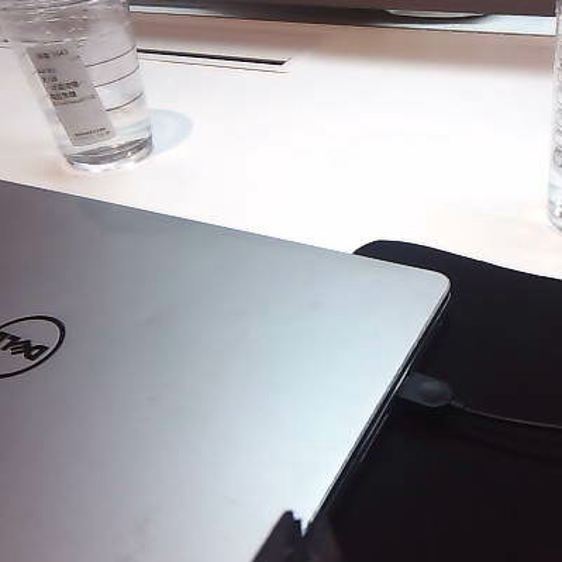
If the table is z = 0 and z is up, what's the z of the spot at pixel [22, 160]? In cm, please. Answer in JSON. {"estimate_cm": 0.0}
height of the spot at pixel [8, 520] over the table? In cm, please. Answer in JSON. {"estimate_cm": 2.6}
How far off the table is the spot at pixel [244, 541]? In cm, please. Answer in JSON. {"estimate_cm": 2.6}
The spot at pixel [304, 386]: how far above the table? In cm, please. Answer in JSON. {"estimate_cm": 2.6}
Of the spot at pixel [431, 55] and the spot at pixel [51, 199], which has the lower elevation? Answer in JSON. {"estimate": "spot at pixel [431, 55]"}
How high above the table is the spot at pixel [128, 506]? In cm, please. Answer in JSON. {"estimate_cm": 2.6}
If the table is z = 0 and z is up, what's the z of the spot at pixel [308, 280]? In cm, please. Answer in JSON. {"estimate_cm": 2.6}
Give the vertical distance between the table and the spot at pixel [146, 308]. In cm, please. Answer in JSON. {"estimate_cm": 2.5}
